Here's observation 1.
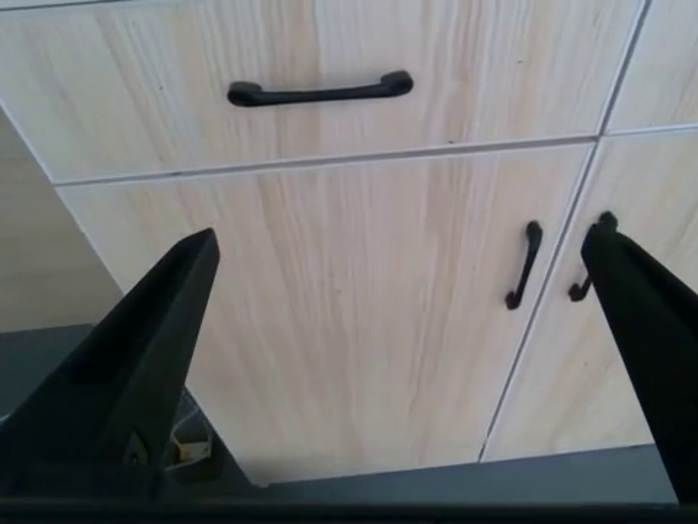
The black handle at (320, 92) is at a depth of 35.6 cm.
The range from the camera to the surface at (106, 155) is 39.3 cm.
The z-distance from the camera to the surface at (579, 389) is 76.9 cm.
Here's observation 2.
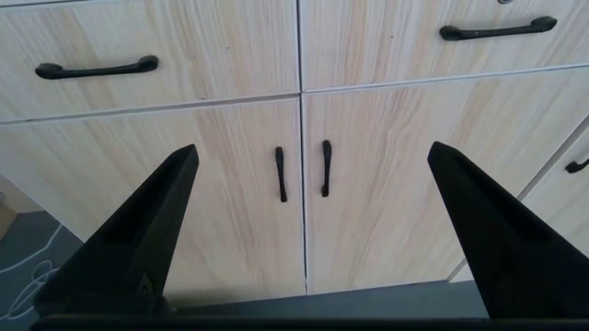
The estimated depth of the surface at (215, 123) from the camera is 42.8 cm.
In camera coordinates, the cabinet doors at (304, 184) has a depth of 56.8 cm.
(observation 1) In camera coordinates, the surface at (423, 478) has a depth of 95.4 cm.
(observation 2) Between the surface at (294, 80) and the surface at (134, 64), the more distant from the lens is the surface at (294, 80).
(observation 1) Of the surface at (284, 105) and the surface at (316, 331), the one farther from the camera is the surface at (316, 331).
